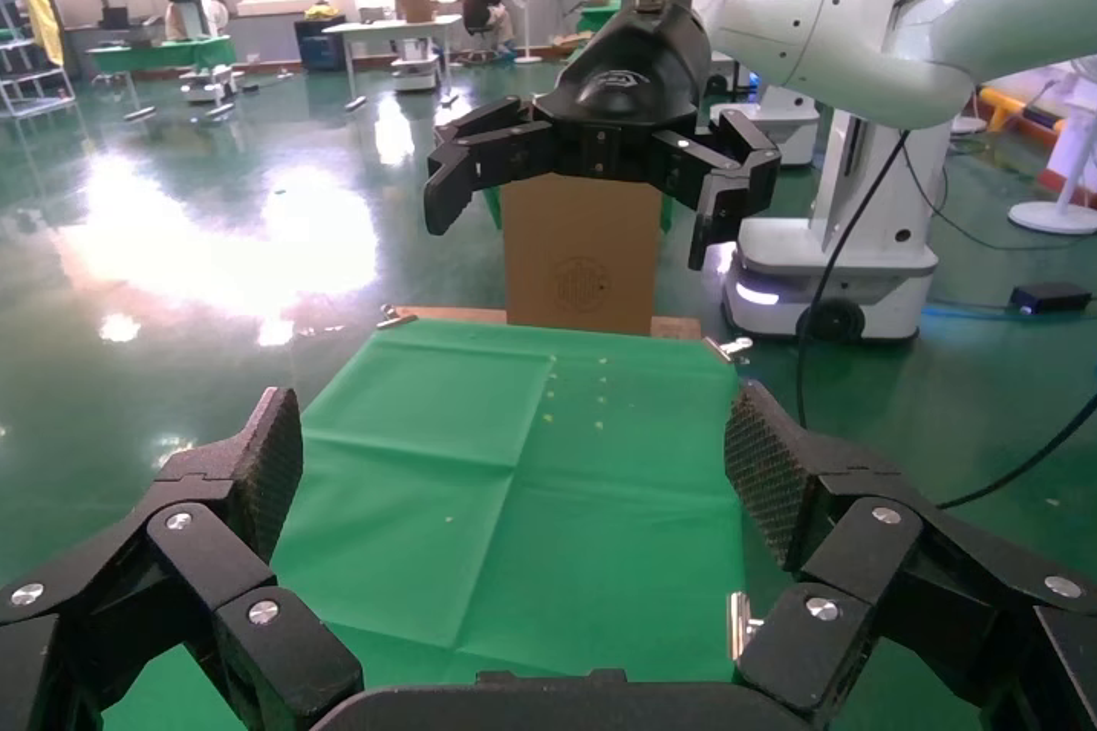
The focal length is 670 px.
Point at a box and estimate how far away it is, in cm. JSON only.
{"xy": [583, 222], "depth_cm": 166.1}
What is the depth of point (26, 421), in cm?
213.0
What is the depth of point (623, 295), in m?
1.756
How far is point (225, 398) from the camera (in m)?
2.229
